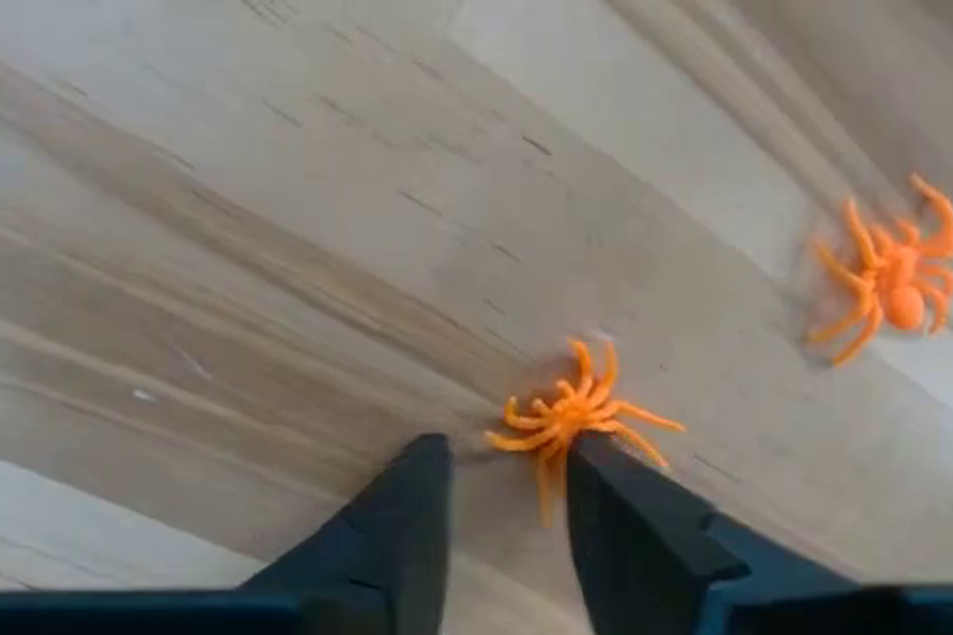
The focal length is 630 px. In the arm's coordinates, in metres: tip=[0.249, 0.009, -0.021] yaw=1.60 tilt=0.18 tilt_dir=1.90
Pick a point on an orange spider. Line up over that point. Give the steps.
Orange spider: at (583, 410)
Where the gripper would land: (514, 456)
Error right in the image ~ 0.009 m
Error up in the image ~ 0.011 m
Image right, in the arm's axes = (cos(yaw), sin(yaw)) = (cos(1.60), sin(1.60)) = (-0.029, 1.000)
Image up, in the arm's axes = (-sin(yaw), cos(yaw)) = (-1.000, -0.029)
Move = error right * image right + error up * image up = 0.009 * (-0.029, 1.000) + 0.011 * (-1.000, -0.029) = (-0.011, 0.009) m
Target = tip + move = (0.249, 0.009) + (-0.011, 0.009) = (0.238, 0.018) m
Distance to move = sqrt((-0.011)**2 + 0.009**2) = 0.014 m
Lined up before moving (within 0.02 m)? 0.014 < 0.02, so yes
